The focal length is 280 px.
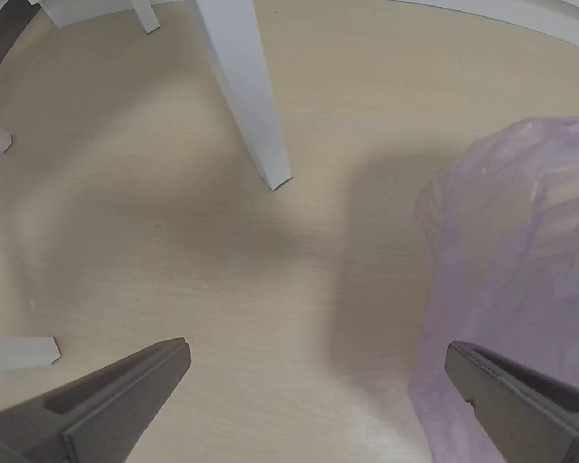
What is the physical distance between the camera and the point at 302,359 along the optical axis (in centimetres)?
24.5

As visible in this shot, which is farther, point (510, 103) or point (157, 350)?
point (510, 103)

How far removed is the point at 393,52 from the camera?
0.32m

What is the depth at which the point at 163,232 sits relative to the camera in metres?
0.29

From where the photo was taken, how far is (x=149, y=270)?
0.922 feet

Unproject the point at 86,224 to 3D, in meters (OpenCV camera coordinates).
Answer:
(-0.243, -0.004, 0.303)

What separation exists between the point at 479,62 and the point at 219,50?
0.38 metres

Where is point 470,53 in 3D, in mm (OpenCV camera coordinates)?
(258, -254, 312)

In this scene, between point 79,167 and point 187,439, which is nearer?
point 187,439

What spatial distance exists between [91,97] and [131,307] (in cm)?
32.3

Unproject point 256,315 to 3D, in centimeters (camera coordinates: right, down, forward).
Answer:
(-3.1, 7.8, 25.9)

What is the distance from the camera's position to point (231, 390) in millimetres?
244

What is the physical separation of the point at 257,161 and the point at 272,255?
90 millimetres

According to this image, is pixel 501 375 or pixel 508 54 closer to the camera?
pixel 501 375

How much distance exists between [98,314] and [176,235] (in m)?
0.13

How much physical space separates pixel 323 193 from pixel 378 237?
0.229 ft

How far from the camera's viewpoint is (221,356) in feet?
0.83

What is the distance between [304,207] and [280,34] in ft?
0.87

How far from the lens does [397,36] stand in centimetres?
33.0

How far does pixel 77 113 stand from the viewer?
354 mm

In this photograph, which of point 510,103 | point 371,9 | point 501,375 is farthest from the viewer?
point 371,9

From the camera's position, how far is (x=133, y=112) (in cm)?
33.8

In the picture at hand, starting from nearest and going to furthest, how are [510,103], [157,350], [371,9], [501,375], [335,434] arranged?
[501,375] < [157,350] < [335,434] < [510,103] < [371,9]
